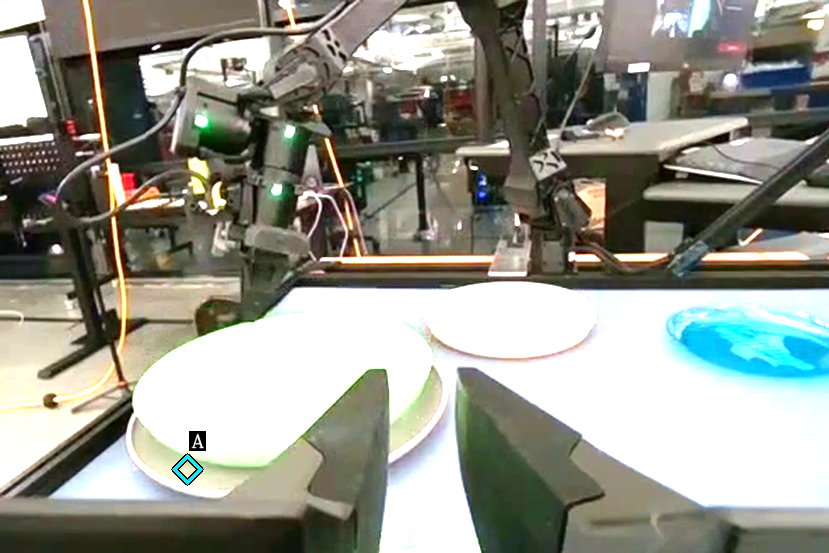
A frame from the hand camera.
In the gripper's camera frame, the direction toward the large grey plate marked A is down.
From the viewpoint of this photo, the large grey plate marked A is 0.385 m away.
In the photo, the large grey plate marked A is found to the left of the gripper.
